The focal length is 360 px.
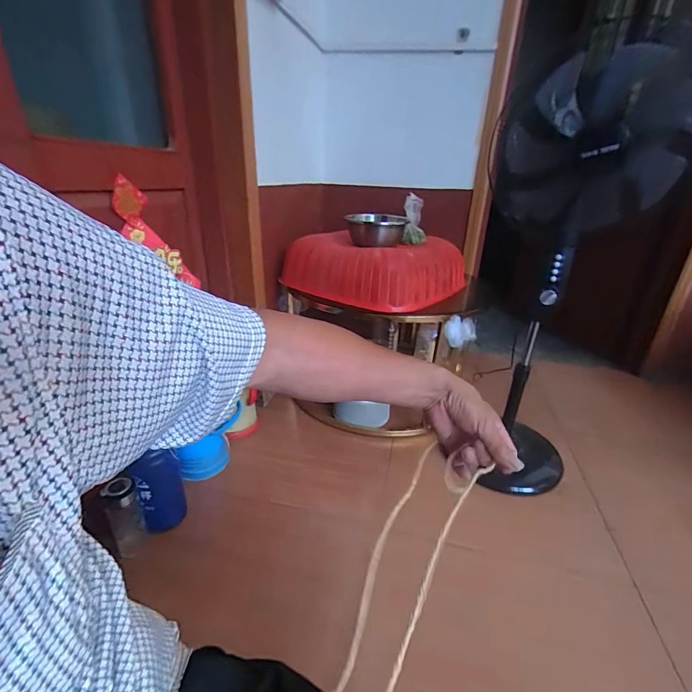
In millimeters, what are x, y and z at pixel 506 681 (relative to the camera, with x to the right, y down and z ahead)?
(303, 632, 681)

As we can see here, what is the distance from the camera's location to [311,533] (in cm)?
89.1

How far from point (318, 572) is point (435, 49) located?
1.823m

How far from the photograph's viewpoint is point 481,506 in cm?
98.5

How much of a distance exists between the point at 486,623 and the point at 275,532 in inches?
19.97

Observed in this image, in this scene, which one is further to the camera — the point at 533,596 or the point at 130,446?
the point at 533,596

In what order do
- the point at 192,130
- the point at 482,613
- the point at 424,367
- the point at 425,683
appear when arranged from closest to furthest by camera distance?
the point at 424,367
the point at 425,683
the point at 482,613
the point at 192,130

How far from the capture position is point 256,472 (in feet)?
3.578

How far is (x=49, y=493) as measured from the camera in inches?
6.79

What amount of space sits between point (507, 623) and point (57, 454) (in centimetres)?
92.9

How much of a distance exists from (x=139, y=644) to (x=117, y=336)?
0.262 m

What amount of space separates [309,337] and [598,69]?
870 millimetres

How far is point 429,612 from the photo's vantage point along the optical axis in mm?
791

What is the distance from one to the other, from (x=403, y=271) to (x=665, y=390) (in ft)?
4.075

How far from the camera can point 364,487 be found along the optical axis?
3.459 ft

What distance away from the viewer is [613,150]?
0.685 m

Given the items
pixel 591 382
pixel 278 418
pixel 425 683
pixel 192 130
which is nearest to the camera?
pixel 425 683

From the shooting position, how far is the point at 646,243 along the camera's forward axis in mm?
1651

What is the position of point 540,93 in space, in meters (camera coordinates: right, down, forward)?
(0.426, -0.554, 0.794)

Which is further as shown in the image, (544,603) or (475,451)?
(544,603)

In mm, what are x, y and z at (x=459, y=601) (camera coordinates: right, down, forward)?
(252, 568, 805)

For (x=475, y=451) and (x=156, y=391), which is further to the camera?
(x=475, y=451)

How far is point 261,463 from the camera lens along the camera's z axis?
1129 mm
